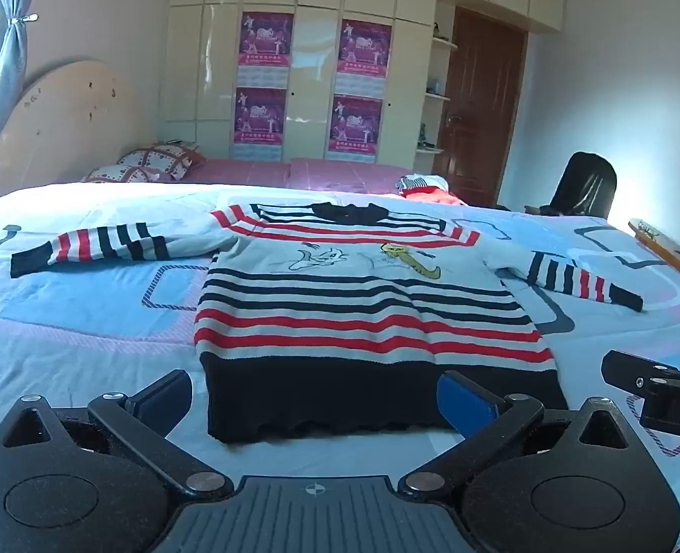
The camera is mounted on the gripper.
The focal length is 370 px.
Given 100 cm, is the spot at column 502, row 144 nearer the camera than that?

nope

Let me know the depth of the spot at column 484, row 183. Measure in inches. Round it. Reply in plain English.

In camera coordinates, the spot at column 484, row 183 has a depth of 147 in.

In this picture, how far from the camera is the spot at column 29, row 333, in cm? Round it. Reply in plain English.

The spot at column 29, row 333 has a depth from the camera of 31 cm.

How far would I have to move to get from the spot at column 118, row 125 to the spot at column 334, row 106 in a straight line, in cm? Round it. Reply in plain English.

The actual distance between the spot at column 118, row 125 and the spot at column 334, row 106 is close to 164 cm.

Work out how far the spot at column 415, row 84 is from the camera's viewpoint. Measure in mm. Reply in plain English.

In this image, the depth of the spot at column 415, row 84 is roughly 2723 mm.

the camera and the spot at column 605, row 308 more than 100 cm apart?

nope

